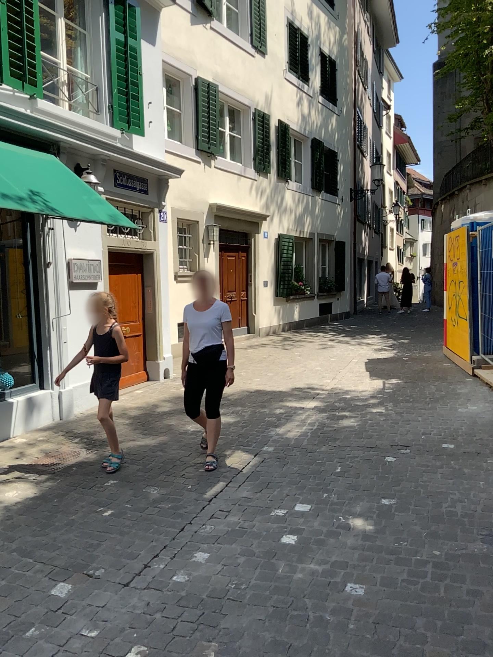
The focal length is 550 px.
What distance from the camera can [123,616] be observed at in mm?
2578

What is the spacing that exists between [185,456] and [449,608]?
266 cm

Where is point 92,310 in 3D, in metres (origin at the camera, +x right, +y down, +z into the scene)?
(-1.28, -0.13, 4.50)

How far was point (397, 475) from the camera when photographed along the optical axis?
162 inches

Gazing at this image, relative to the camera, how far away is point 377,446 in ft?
15.7

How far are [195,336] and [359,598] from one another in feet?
8.13

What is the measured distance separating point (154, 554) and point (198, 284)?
2.15 metres

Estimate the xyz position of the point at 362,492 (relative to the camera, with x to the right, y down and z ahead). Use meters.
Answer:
(0.80, 1.16, 3.83)

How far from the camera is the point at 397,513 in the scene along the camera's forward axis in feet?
11.4

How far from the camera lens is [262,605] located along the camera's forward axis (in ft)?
8.54

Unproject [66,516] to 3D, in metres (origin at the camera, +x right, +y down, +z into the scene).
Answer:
(-1.19, 1.24, 3.60)

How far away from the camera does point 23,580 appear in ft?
9.44

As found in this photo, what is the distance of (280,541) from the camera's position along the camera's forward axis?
3.21m

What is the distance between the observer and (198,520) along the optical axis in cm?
352

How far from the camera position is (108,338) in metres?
4.43
